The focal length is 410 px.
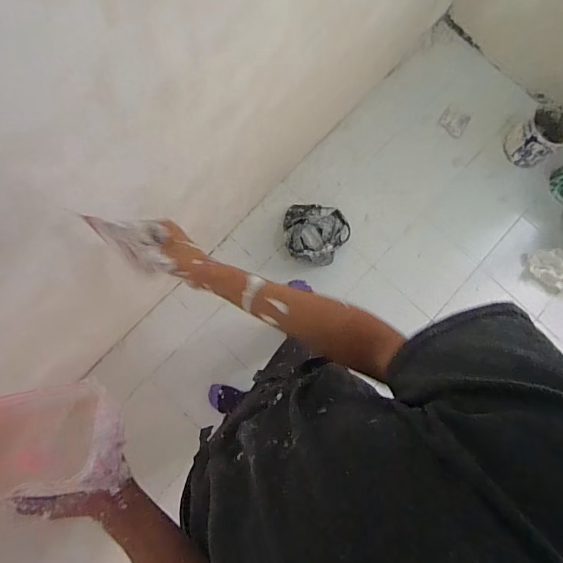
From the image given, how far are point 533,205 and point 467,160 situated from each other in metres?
0.354

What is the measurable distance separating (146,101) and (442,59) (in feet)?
5.349

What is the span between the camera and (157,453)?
1.472m

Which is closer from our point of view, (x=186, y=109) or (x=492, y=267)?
(x=186, y=109)

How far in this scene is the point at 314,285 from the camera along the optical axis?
66.07 inches

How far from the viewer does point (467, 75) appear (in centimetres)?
179.2

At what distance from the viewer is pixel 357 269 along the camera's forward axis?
1.720 metres

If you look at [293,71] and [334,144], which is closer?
[293,71]

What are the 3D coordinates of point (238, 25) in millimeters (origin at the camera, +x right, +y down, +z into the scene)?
(-68, -406, 652)

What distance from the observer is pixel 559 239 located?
1815 mm

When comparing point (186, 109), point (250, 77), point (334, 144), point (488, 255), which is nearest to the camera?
point (186, 109)

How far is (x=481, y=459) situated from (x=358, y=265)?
1.426 m

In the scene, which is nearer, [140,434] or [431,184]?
[140,434]

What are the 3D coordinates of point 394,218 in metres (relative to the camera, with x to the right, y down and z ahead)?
(0.477, -0.267, 1.738)

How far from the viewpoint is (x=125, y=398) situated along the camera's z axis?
4.802 ft

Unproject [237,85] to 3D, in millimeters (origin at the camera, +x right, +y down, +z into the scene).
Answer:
(-87, -383, 801)

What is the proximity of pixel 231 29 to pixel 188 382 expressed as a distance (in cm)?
121.4

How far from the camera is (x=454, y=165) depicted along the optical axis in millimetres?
1911

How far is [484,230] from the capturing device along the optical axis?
6.298ft

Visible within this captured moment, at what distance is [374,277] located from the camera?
171.6cm

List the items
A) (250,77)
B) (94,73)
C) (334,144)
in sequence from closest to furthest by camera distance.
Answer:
(94,73), (250,77), (334,144)

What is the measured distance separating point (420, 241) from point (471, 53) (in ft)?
2.803

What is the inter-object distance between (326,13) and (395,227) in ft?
3.368
